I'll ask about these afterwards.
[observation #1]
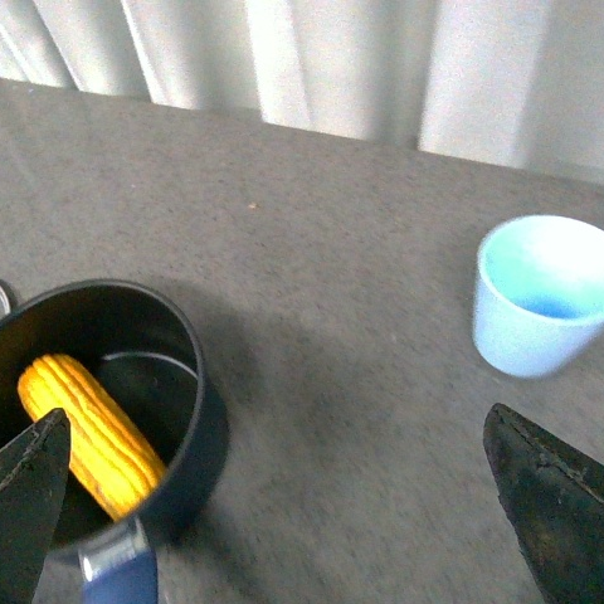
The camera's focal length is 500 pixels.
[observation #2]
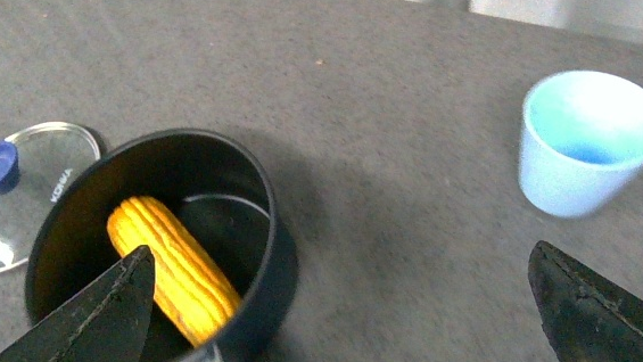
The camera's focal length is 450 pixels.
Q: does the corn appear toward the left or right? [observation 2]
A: left
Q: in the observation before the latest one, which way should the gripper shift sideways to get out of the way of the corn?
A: right
